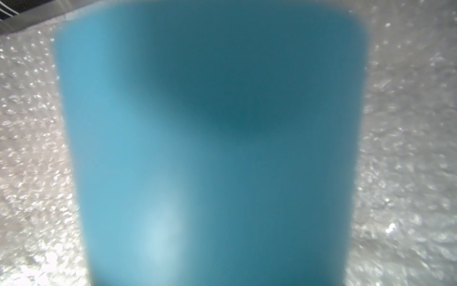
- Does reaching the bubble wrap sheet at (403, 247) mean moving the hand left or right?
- right
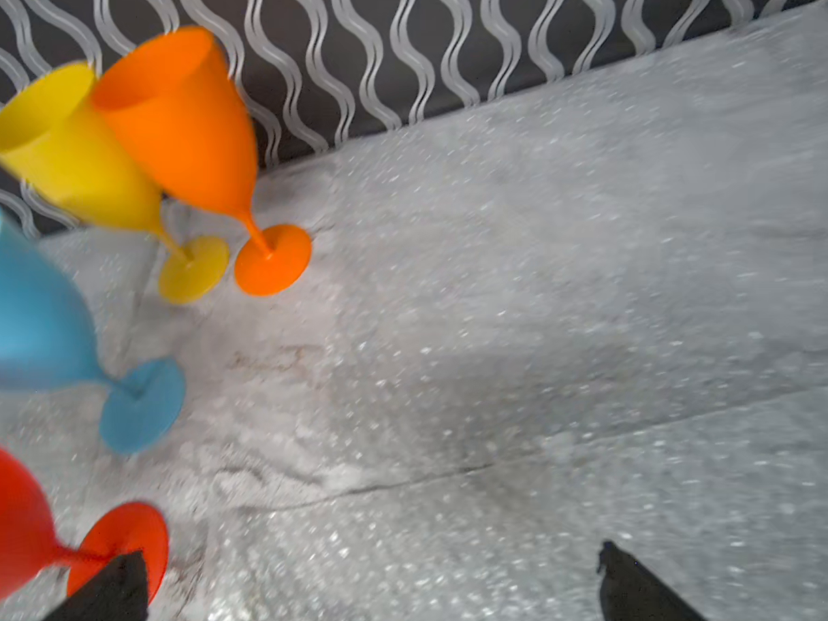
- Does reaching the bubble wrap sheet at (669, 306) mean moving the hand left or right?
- right
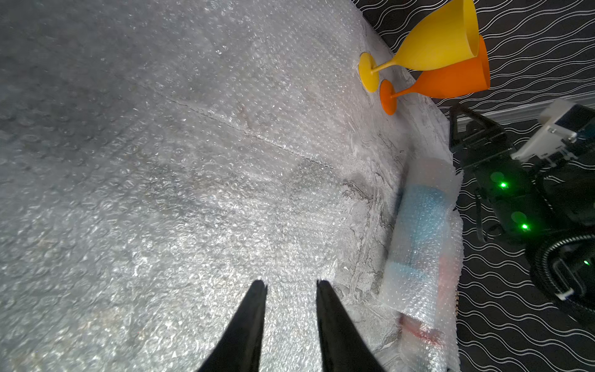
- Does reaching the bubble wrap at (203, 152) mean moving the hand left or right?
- left
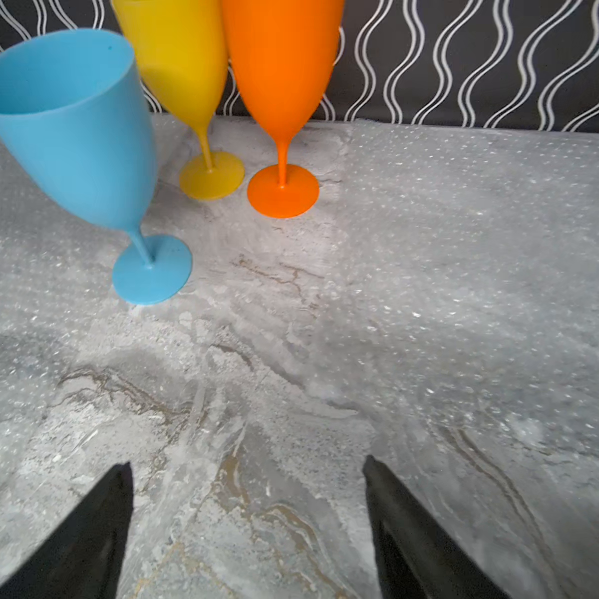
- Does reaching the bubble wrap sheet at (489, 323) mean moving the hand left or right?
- right
